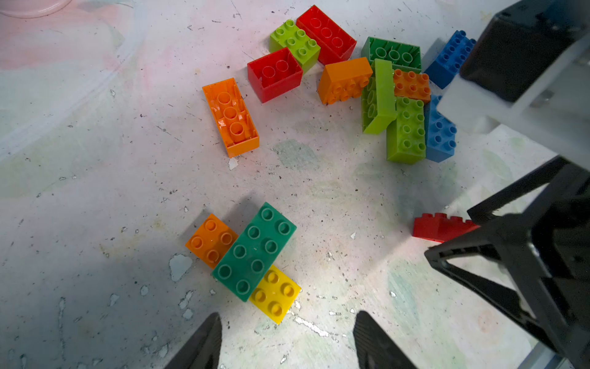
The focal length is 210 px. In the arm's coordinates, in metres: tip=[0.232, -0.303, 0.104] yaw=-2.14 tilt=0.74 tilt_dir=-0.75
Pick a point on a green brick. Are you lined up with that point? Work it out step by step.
Green brick: pixel (246, 262)
Spot straight below the gripper: (274, 289)
Error right in the image ≈ -0.021 m
Error up in the image ≈ 0.020 m
Image right, in the arm's axes = (cos(yaw), sin(yaw)) = (cos(-2.14), sin(-2.14)) = (-0.539, -0.842)
Image up, in the arm's axes = (-sin(yaw), cos(yaw)) = (0.842, -0.539)
Move = error right * image right + error up * image up = -0.021 * (-0.539, -0.842) + 0.020 * (0.842, -0.539) = (0.028, 0.007) m
New position = tip + move = (0.232, -0.303) + (0.028, 0.007) = (0.260, -0.296) m
Length of the move = sqrt(0.028^2 + 0.007^2) = 0.029 m
Lined up (within 0.02 m)? 0.029 >= 0.02, so no
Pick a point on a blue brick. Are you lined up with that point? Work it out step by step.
Blue brick: pixel (445, 67)
Spot straight below the gripper: (274, 289)
Error right in the image ≈ 0.198 m
Error up in the image ≈ 0.223 m
Image right, in the arm's axes = (cos(yaw), sin(yaw)) = (cos(-2.14), sin(-2.14)) = (-0.539, -0.842)
Image up, in the arm's axes = (-sin(yaw), cos(yaw)) = (0.842, -0.539)
Move = error right * image right + error up * image up = 0.198 * (-0.539, -0.842) + 0.223 * (0.842, -0.539) = (0.081, -0.287) m
New position = tip + move = (0.232, -0.303) + (0.081, -0.287) = (0.313, -0.590) m
Length of the move = sqrt(0.081^2 + (-0.287)^2) = 0.298 m
Lined up (within 0.02 m)? 0.298 >= 0.02, so no
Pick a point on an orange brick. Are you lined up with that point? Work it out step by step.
Orange brick: pixel (230, 112)
Spot straight below the gripper: (274, 289)
Error right in the image ≈ -0.044 m
Error up in the image ≈ 0.148 m
Image right, in the arm's axes = (cos(yaw), sin(yaw)) = (cos(-2.14), sin(-2.14)) = (-0.539, -0.842)
Image up, in the arm's axes = (-sin(yaw), cos(yaw)) = (0.842, -0.539)
Move = error right * image right + error up * image up = -0.044 * (-0.539, -0.842) + 0.148 * (0.842, -0.539) = (0.148, -0.043) m
New position = tip + move = (0.232, -0.303) + (0.148, -0.043) = (0.380, -0.346) m
Length of the move = sqrt(0.148^2 + (-0.043)^2) = 0.154 m
Lined up (within 0.02 m)? 0.154 >= 0.02, so no
